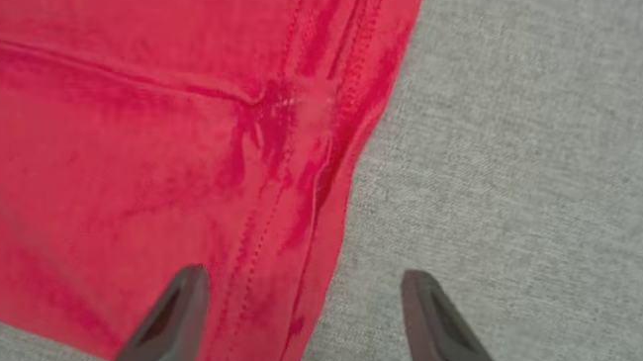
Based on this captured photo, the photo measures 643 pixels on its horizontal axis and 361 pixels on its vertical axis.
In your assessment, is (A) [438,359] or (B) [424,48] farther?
(B) [424,48]

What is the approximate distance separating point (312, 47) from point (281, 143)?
3.1 cm

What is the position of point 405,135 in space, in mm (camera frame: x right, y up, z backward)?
(26, 13, -155)

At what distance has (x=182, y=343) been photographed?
82mm

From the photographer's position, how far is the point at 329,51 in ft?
0.50

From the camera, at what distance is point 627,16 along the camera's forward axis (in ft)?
0.55

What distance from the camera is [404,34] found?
0.16 m

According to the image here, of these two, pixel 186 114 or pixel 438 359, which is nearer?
pixel 438 359

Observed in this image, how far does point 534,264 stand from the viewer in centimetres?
15.1

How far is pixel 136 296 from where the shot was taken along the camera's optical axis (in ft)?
0.46

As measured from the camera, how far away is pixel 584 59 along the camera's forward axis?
16.3 cm

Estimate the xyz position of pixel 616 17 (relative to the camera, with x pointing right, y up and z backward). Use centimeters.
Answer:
(9.4, 5.2, -16.7)

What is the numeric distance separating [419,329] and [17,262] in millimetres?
124

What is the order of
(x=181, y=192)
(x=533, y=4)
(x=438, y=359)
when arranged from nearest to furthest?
(x=438, y=359), (x=181, y=192), (x=533, y=4)

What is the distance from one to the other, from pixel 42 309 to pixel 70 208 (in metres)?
0.03

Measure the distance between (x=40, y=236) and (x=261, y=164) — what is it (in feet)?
0.23

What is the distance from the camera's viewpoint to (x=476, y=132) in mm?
157

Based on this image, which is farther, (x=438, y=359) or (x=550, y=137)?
(x=550, y=137)

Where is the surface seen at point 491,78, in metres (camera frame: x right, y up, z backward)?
(0.053, 0.031, -0.160)

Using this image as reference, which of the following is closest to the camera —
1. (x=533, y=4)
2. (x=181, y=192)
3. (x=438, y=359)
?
(x=438, y=359)

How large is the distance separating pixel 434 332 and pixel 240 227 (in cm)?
7.3

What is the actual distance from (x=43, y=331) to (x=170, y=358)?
0.305 ft

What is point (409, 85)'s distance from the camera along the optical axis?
15.8cm
